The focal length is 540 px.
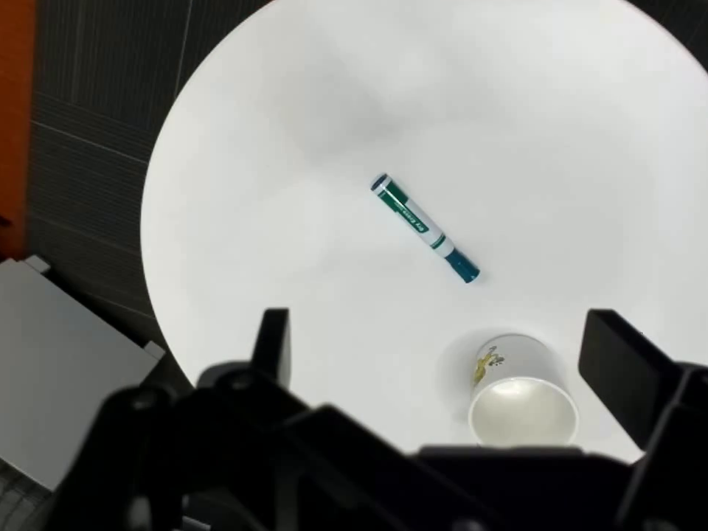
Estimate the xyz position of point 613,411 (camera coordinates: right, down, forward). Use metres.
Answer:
(0.068, 0.038, 0.145)

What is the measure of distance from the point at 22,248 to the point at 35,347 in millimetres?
325

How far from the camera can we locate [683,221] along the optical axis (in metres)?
0.494

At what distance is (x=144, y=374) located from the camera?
4.464 feet

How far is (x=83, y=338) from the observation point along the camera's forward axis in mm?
1304

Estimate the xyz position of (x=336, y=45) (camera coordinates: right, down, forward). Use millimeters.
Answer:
(-15, -189, 466)

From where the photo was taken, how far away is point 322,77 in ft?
1.570

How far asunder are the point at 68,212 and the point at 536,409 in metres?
1.210

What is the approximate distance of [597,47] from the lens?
17.41 inches

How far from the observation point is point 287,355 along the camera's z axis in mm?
144

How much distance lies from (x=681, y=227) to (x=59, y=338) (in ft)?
4.150

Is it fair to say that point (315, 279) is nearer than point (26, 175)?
Yes

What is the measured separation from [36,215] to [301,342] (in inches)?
41.81

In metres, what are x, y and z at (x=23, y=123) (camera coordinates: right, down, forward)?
(-0.772, -0.332, 1.237)

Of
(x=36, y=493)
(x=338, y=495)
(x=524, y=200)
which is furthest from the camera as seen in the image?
(x=36, y=493)

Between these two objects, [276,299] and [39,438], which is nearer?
[276,299]

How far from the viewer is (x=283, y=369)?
13.9 centimetres

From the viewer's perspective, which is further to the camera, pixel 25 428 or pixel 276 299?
pixel 25 428

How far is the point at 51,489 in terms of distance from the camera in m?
1.023

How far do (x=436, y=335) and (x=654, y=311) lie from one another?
0.208 m

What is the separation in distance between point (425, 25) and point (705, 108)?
238 millimetres

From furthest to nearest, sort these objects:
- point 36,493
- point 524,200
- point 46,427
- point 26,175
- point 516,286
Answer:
point 26,175
point 46,427
point 36,493
point 516,286
point 524,200

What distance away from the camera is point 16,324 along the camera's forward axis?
1.204 metres
